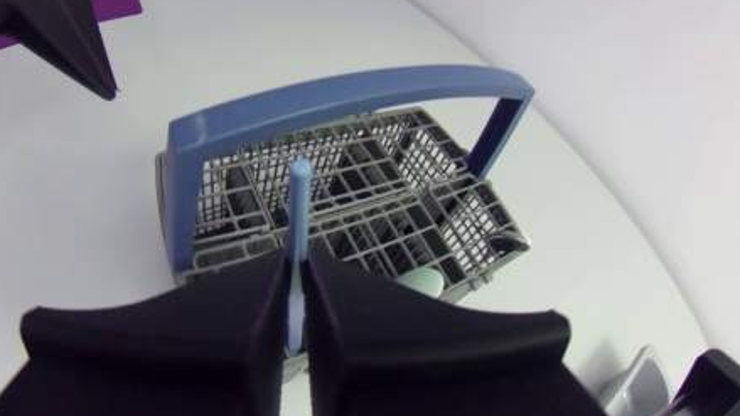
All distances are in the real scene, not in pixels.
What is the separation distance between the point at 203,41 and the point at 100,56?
0.405 m

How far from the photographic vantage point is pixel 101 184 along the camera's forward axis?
305mm

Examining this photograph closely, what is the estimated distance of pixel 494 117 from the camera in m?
0.247

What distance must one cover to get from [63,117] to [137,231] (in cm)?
19.3

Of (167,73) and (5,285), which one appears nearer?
(5,285)

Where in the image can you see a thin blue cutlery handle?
(295, 209)

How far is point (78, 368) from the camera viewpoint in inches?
1.39

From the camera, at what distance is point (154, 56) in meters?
0.430

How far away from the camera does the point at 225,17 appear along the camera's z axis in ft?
1.740

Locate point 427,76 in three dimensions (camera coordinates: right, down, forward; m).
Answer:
(0.027, -0.058, 0.164)

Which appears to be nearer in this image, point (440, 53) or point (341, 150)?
point (341, 150)

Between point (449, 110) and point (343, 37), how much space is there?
0.213 metres

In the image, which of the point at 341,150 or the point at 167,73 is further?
the point at 167,73

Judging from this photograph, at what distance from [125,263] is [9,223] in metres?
0.136

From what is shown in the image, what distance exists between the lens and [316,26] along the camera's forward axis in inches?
22.92

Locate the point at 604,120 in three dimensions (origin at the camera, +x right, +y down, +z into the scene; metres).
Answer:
(0.402, -0.128, 0.549)

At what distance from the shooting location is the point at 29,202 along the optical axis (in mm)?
262

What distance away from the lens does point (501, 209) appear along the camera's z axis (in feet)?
0.889
